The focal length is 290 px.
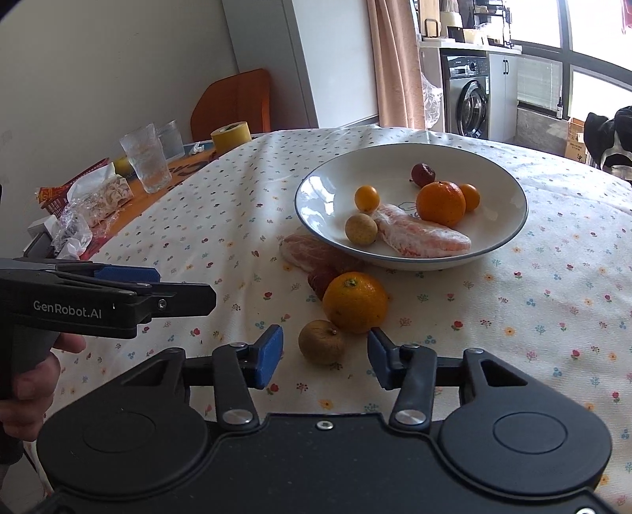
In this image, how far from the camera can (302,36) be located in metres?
0.775

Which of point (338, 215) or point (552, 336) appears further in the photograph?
point (338, 215)

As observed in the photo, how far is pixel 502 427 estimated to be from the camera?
1.83 inches

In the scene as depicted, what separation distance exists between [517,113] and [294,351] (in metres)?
2.833

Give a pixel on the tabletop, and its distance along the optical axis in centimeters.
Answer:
(533,316), 16.1 centimeters

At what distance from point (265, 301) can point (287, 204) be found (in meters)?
0.146

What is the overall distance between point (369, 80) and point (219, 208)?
39.36 inches

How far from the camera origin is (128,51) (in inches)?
31.70

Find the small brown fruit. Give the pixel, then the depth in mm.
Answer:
(321,342), 158 mm

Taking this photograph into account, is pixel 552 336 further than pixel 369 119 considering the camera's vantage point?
No

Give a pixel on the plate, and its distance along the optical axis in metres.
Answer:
(510,233), 0.174 metres

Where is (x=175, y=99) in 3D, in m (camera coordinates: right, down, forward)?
(-0.674, -0.730, 1.062)

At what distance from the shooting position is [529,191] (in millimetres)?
272

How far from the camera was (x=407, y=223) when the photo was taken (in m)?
0.214

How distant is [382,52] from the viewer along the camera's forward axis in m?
0.961

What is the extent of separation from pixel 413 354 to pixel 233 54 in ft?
4.961

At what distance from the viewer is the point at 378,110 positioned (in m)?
1.119

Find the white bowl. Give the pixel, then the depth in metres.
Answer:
(316,194), 0.273 metres

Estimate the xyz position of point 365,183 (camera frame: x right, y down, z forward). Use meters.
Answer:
(0.045, -0.083, 0.307)

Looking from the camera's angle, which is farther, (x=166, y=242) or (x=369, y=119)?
(x=369, y=119)

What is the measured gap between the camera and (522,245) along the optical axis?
8.38 inches
